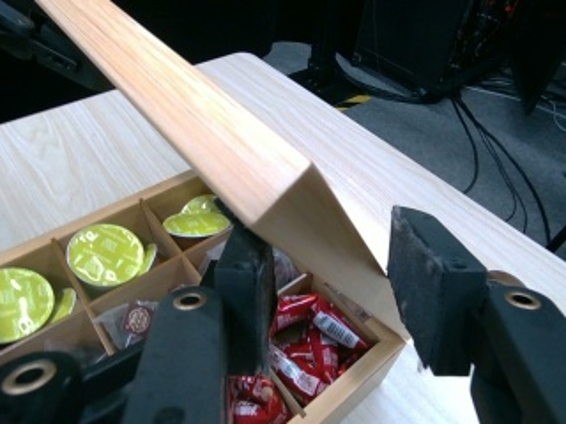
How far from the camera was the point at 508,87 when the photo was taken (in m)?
1.833

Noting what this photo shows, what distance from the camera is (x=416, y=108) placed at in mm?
1703

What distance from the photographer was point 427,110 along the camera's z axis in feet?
5.572

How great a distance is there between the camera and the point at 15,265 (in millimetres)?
283

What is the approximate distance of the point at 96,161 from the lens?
0.465 meters

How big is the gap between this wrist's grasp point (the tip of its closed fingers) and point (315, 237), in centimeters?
3.0

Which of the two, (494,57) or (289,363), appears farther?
(494,57)

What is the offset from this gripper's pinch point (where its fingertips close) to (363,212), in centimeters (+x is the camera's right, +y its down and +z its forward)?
(7.6, -0.5, 30.8)

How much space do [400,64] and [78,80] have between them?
170.4 centimetres

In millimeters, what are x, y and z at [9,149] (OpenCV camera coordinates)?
(-330, -76, 475)

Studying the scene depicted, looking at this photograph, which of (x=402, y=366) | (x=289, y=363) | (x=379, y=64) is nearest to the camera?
(x=289, y=363)

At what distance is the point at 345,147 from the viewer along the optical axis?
1.633 ft

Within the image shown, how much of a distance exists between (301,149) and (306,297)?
267mm

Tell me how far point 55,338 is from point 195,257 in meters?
0.102

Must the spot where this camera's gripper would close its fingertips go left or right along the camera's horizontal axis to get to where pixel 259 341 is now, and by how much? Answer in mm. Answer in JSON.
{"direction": "left", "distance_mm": 18}

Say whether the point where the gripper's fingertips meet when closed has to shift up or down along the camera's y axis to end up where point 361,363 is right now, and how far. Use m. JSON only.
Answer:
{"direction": "down", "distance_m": 0.087}

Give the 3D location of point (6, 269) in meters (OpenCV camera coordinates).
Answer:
(-0.196, 0.041, 0.280)

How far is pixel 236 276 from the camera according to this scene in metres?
0.071

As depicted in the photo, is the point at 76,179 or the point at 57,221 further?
the point at 76,179

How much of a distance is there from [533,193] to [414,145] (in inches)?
18.18

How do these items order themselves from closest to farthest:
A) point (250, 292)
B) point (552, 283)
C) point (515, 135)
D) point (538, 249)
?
point (250, 292) → point (552, 283) → point (538, 249) → point (515, 135)

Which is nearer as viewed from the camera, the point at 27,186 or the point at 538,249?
the point at 538,249

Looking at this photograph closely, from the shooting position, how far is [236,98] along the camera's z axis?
0.567m

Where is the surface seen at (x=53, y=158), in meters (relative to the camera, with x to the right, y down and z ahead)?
(-0.272, -0.064, 0.466)

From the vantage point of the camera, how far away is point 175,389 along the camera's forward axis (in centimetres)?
5.0

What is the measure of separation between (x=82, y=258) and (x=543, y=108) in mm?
2074

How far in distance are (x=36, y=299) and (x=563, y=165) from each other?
1770 millimetres
